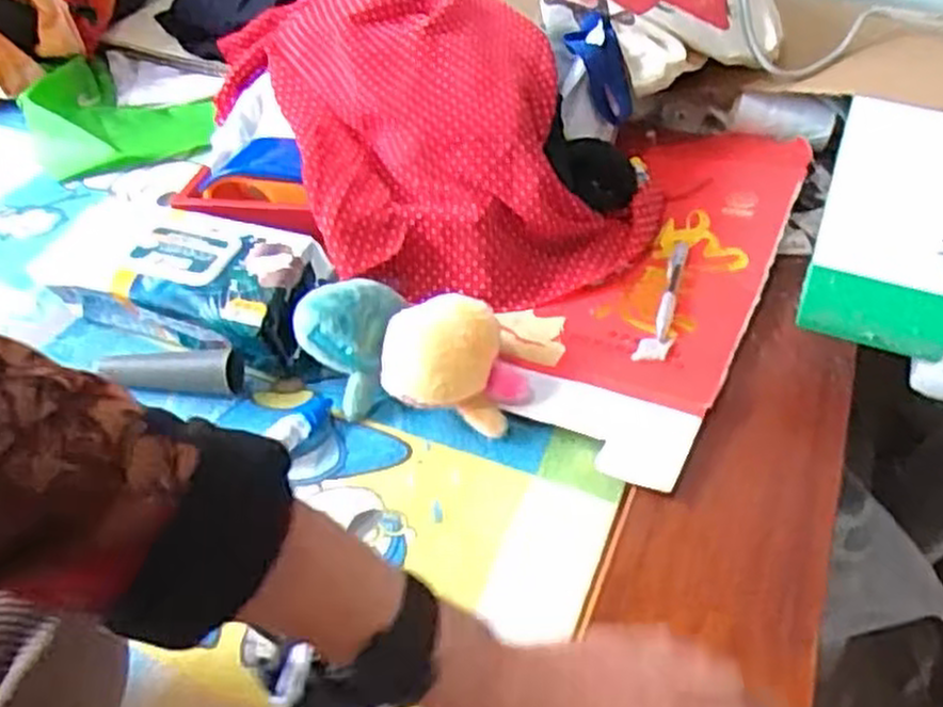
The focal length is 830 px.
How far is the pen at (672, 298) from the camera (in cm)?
70.8
